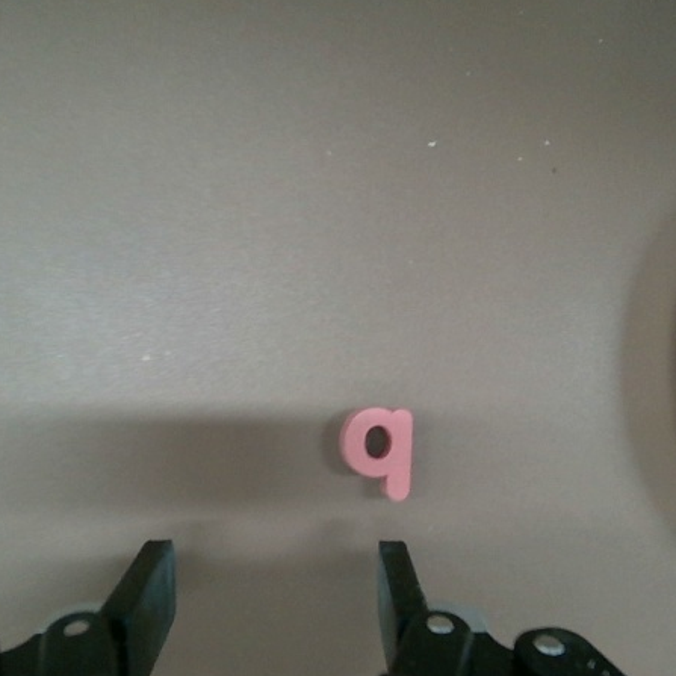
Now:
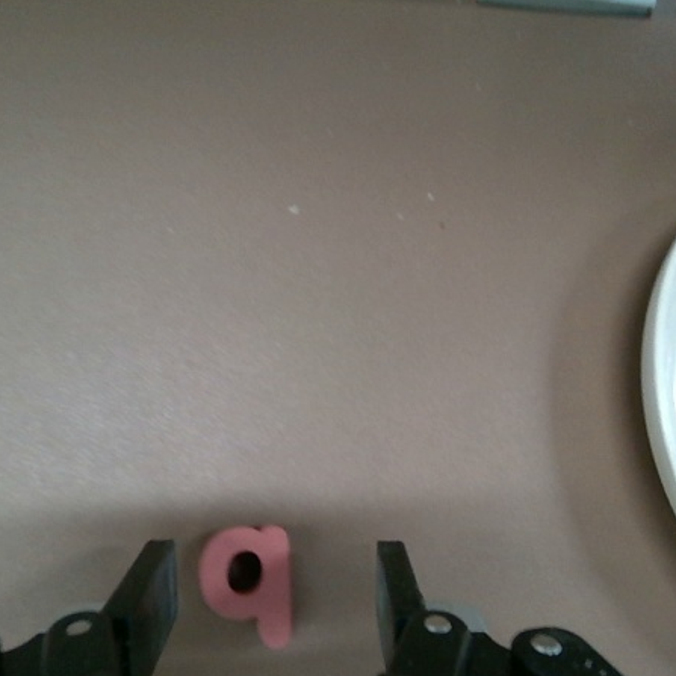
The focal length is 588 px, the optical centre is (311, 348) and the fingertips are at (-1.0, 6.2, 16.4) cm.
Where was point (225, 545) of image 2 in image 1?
[363, 420]
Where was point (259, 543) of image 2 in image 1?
[389, 421]
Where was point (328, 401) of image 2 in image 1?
[446, 314]
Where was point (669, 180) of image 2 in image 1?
out of view
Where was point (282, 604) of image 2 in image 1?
[405, 467]
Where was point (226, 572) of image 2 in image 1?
[363, 440]
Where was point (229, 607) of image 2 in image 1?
[365, 466]
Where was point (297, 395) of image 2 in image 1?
[420, 306]
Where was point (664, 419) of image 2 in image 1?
out of view
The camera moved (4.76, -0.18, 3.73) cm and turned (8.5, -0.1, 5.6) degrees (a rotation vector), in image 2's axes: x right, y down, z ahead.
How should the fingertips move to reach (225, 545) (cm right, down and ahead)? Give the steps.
Match in image 1: (363, 420)
Lens distortion: small
Without the rotation = (363, 420) rotated by (-8.5, 0.1, -5.6) degrees = (377, 505)
Parallax in x = 377 - 225 = 152 px
Pixels from centre = 377 - 311 = 66 px
Depth = (focal length × move right - pixels from centre × move ahead) / parallax = (588 × 4.76 - 66 × 3.73) / 152 = (2798.88 - 246.18) / 152 = 2552.7 / 152 = 16.8 cm
Right of the camera = (x - centre x) × depth / focal length = (225 - 311) × 16.8 / 588 = -2.5 cm
Down from the camera = (y - centre y) × depth / focal length = (545 - 348) × 16.8 / 588 = 5.6 cm
Offset = (right, down, depth) - fingertips = (-2.5, 5.6, 16.8) - (-1.0, 6.2, 16.4) = (-1.5, -0.6, 0.4) cm
Between the fingers? yes
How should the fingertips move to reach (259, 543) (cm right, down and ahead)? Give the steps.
Match in image 1: (389, 421)
Lens distortion: small
Without the rotation = (389, 421) rotated by (-8.5, 0.1, -5.6) degrees = (404, 503)
Parallax in x = 404 - 259 = 145 px
Pixels from centre = 404 - 311 = 93 px
Depth = (focal length × move right - pixels from centre × move ahead) / parallax = (588 × 4.76 - 93 × 3.73) / 145 = (2798.88 - 346.89) / 145 = 2451.99 / 145 = 16.9 cm
Right of the camera = (x - centre x) × depth / focal length = (259 - 311) × 16.9 / 588 = -1.5 cm
Down from the camera = (y - centre y) × depth / focal length = (543 - 348) × 16.9 / 588 = 5.6 cm
Offset = (right, down, depth) - fingertips = (-1.5, 5.6, 16.9) - (-1.0, 6.2, 16.4) = (-0.5, -0.6, 0.5) cm
Between the fingers? maybe
